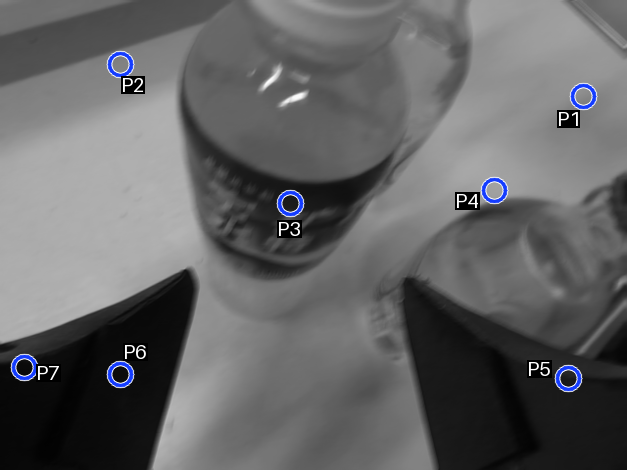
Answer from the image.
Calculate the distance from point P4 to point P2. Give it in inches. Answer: 11.9 in
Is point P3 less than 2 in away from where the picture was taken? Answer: no
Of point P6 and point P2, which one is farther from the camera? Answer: point P2
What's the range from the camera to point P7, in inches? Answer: 2.5 in
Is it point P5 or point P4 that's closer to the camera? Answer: point P5
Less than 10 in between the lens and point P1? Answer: no
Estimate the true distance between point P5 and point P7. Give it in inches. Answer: 3.3 in
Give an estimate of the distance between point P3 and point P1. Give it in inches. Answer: 16.1 in
